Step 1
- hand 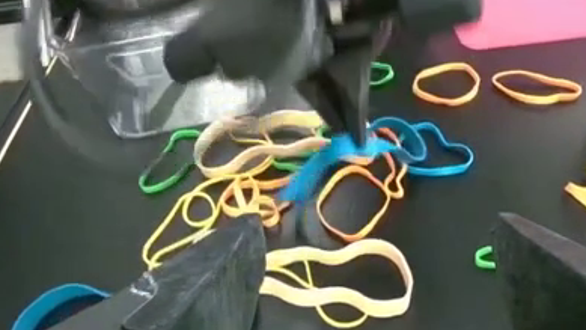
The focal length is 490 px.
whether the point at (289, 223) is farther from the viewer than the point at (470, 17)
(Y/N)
Y

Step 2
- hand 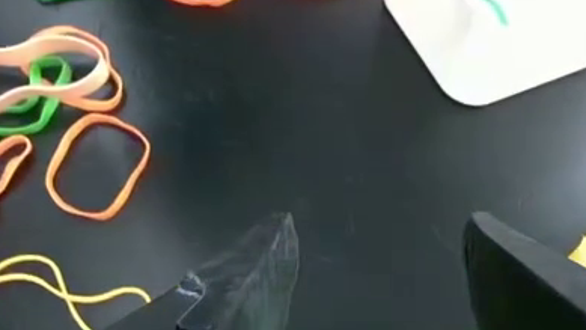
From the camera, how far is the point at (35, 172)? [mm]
approximately 291 millimetres

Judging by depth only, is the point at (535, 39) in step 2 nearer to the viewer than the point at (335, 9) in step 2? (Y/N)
Y

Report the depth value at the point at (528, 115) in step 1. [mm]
approximately 408 millimetres

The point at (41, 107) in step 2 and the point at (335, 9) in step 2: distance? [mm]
approximately 205 millimetres

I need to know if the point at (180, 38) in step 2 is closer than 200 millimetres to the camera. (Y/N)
N

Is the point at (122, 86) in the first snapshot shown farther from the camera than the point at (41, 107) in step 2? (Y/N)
Y

